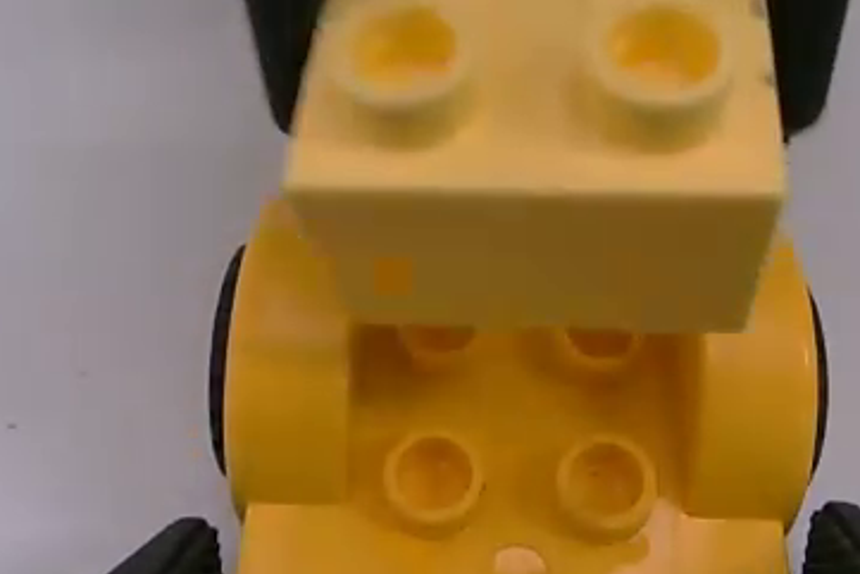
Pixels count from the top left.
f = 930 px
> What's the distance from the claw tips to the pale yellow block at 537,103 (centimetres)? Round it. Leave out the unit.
5
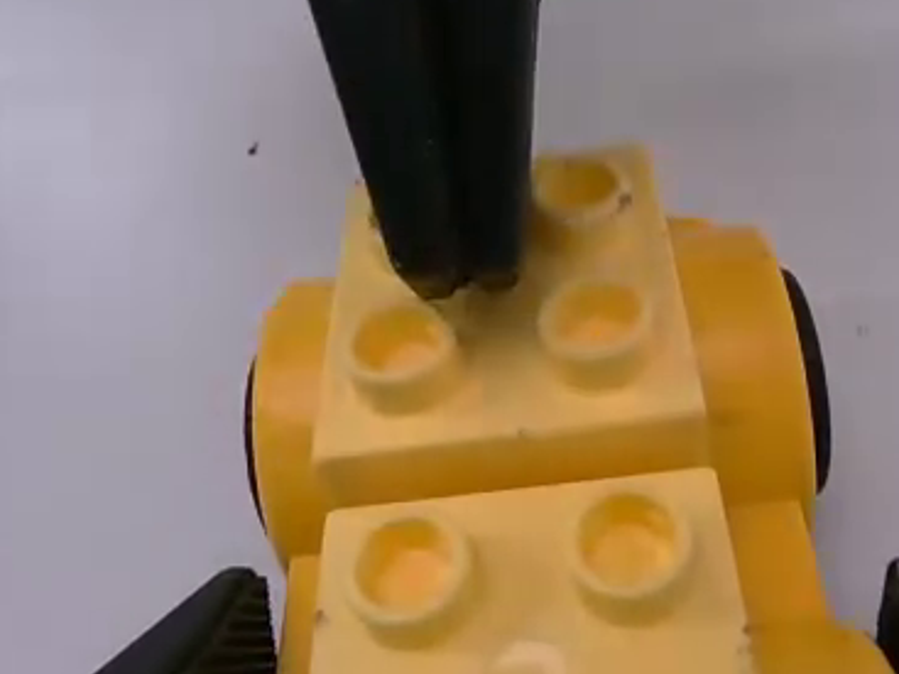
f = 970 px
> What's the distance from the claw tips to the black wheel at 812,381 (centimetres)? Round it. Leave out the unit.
4
